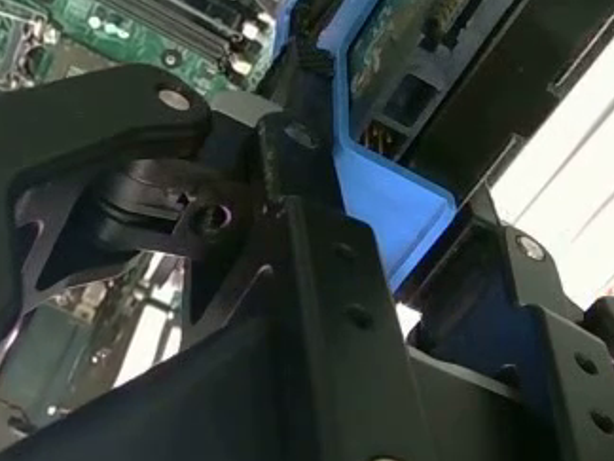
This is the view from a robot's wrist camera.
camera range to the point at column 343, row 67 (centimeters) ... 14.4
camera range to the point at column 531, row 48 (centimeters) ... 11.4
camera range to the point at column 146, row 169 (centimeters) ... 10.3
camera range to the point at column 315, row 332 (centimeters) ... 7.6
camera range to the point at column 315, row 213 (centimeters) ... 9.3
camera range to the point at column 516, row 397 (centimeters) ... 9.3
